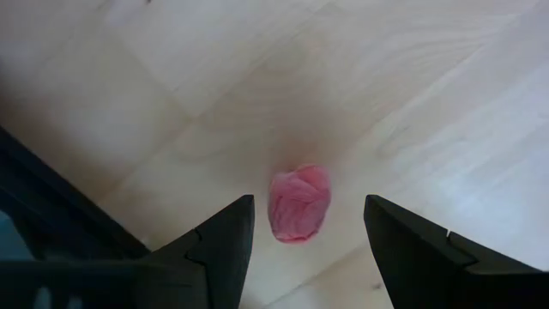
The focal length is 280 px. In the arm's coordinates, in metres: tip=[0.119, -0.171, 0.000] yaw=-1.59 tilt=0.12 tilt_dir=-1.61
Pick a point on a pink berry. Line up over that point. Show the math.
Pink berry: pixel (299, 203)
Where the gripper would land: (302, 205)
Error right in the image ≈ -0.003 m
Error up in the image ≈ 0.006 m
Image right, in the arm's axes = (cos(yaw), sin(yaw)) = (cos(-1.59), sin(-1.59)) = (-0.019, -1.000)
Image up, in the arm's axes = (-sin(yaw), cos(yaw)) = (1.000, -0.019)
Move = error right × image right + error up × image up = -0.003 × (-0.019, -1.000) + 0.006 × (1.000, -0.019) = (0.006, 0.003) m
Target = tip + move = (0.119, -0.171) + (0.006, 0.003) = (0.125, -0.168) m
Length of the move = √(0.006² + 0.003²) = 0.007 m
Lined up before the move (within 0.02 m)? 0.007 < 0.02, so yes
